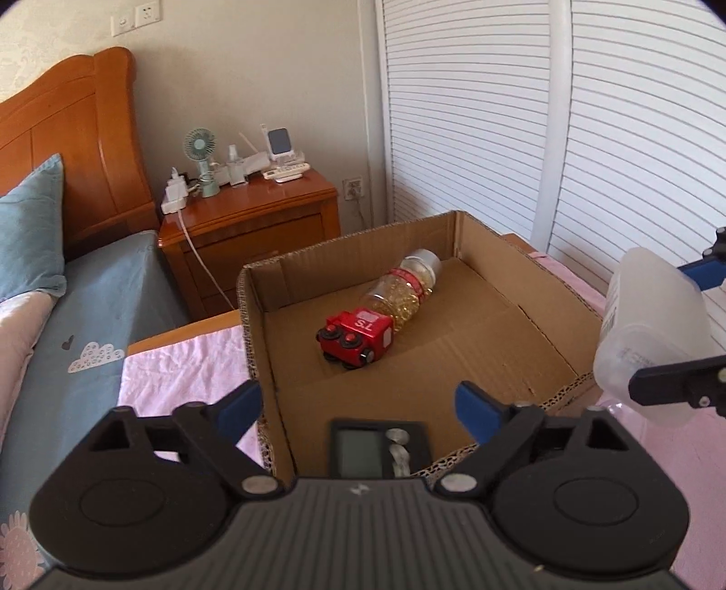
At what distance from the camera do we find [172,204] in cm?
81.5

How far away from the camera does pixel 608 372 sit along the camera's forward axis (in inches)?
4.47

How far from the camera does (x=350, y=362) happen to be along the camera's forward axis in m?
0.277

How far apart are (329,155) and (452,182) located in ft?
1.649

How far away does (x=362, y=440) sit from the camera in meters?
0.220

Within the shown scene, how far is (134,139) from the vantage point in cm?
70.9

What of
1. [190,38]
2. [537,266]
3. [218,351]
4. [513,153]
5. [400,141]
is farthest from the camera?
[400,141]

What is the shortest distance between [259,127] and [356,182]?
444 mm

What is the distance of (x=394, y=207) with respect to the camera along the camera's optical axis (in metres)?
1.314

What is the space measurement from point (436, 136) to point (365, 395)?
2.905ft

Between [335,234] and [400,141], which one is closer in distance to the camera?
[335,234]

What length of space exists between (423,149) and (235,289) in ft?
2.339

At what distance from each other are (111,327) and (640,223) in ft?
3.083

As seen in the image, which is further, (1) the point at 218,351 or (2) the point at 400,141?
(2) the point at 400,141

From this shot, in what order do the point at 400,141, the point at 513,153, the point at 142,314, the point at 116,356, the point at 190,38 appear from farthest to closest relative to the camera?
the point at 400,141, the point at 190,38, the point at 513,153, the point at 142,314, the point at 116,356

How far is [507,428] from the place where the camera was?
0.262 feet

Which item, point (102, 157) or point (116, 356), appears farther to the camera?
point (102, 157)

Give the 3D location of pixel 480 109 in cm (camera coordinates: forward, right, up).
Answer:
(68.4, 29.2, 47.3)

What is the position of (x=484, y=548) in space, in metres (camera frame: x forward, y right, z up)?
(0.041, 0.020, -0.039)

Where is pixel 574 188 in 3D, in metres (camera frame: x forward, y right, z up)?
(0.506, 0.396, 0.214)

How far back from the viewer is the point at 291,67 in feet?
3.025

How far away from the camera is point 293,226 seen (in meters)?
0.854

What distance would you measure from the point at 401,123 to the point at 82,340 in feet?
3.656
